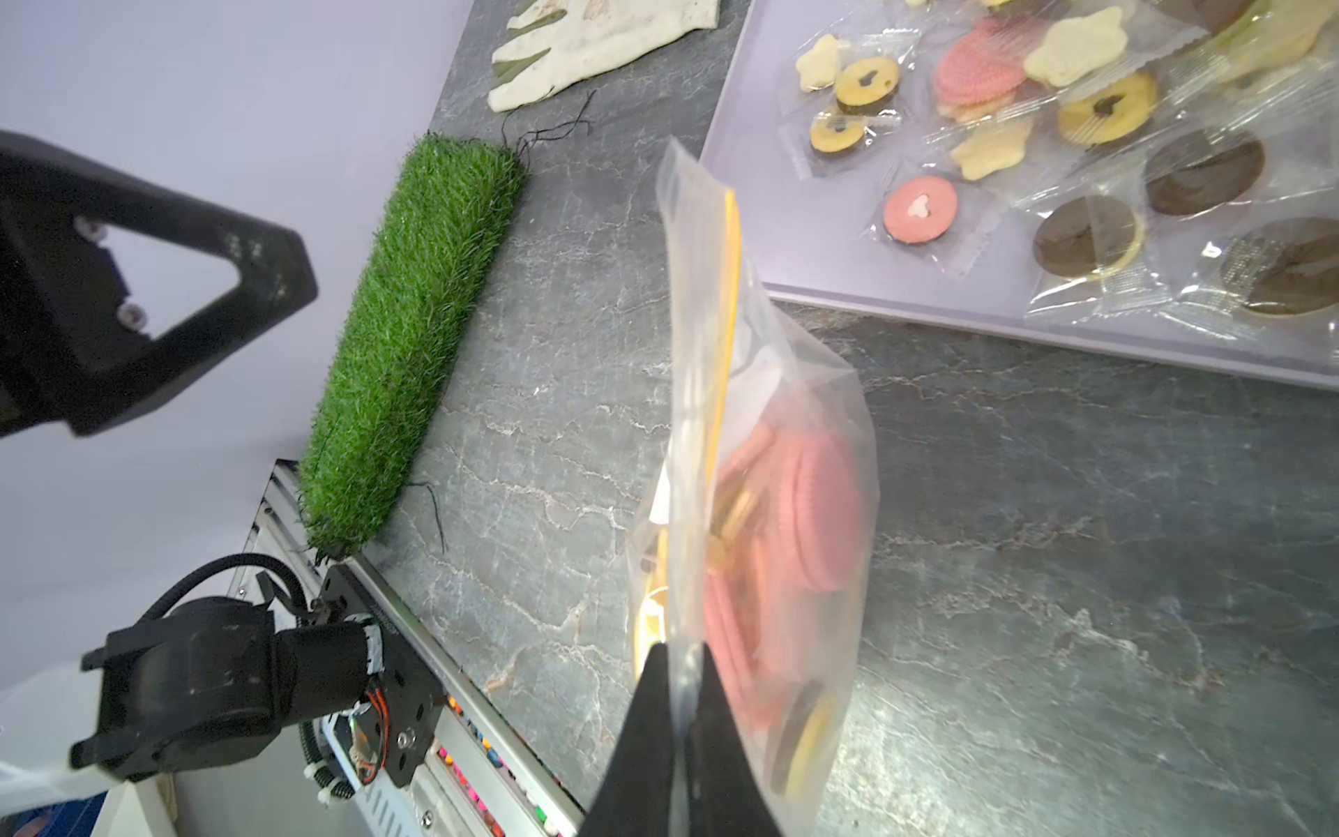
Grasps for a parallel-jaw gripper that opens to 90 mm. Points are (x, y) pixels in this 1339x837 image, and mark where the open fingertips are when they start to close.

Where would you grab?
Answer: [[822, 168], [884, 53]]

